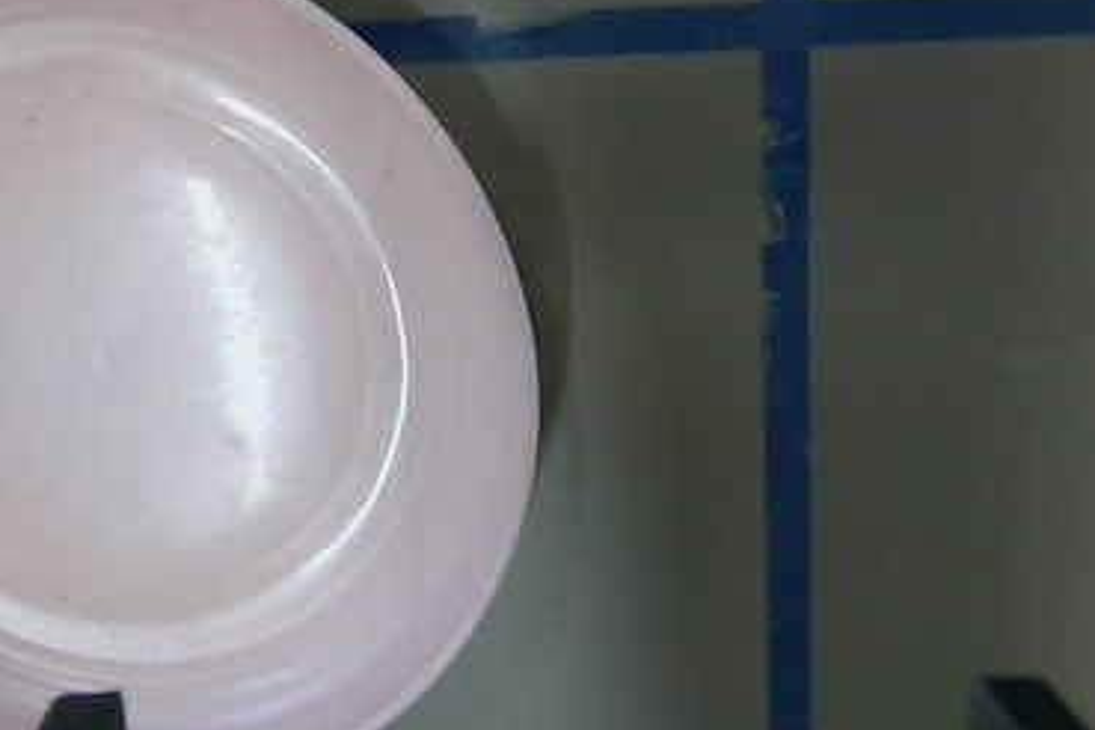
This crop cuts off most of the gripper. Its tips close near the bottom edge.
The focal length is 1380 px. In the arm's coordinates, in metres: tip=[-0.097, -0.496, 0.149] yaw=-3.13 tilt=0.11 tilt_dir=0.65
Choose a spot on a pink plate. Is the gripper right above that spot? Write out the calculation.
Pink plate: at (84, 333)
Spot straight below the gripper: (550, 354)
Gap right in the image ≈ -0.108 m
Gap up in the image ≈ 0.005 m
Image right, in the arm's axes = (cos(yaw), sin(yaw)) = (cos(-3.13), sin(-3.13)) = (-1.000, -0.012)
Image up, in the arm's axes = (-sin(yaw), cos(yaw)) = (0.012, -1.000)
Move = gap right × image right + gap up × image up = -0.108 × (-1.000, -0.012) + 0.005 × (0.012, -1.000) = (0.108, -0.004) m
New position = tip + move = (-0.097, -0.496) + (0.108, -0.004) = (0.011, -0.500) m
Length of the move = √(0.108² + (-0.004)²) = 0.108 m
Lined up (within 0.02 m)? 0.108 ≥ 0.02, so no
